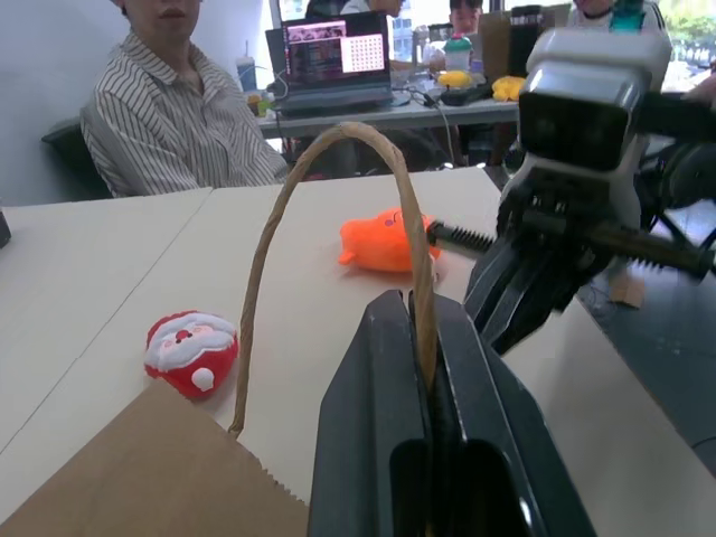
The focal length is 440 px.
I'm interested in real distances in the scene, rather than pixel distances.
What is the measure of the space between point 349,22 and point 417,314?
131.7cm

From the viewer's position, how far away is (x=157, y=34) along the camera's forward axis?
2.726 feet

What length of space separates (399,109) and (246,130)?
0.399 metres

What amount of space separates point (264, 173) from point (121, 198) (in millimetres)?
317

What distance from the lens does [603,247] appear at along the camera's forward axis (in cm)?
18.2

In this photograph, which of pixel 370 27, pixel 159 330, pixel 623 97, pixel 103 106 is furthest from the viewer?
pixel 370 27

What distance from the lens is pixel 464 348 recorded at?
0.226 feet

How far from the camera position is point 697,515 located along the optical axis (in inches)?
8.48

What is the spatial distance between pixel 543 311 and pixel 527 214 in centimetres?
4.4

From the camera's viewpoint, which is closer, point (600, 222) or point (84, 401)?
point (600, 222)

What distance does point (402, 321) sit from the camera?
74 mm

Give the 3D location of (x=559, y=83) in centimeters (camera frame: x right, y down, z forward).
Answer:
(7.5, -6.9, 16.1)

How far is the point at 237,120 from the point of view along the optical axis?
978mm

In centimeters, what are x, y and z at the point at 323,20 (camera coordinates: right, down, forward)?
(-8.3, -68.4, 120.3)

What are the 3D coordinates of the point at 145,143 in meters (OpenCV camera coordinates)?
(-0.391, -0.239, 0.830)

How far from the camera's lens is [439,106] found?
1.091 m

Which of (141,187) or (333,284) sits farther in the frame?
(141,187)

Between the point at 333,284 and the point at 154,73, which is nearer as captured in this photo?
the point at 333,284

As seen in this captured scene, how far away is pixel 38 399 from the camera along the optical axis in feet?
1.141

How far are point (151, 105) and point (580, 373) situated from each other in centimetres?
84.0

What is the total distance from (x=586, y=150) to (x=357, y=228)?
0.937 ft

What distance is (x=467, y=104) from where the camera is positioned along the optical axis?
1.096m

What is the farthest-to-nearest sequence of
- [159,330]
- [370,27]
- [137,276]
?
[370,27], [137,276], [159,330]
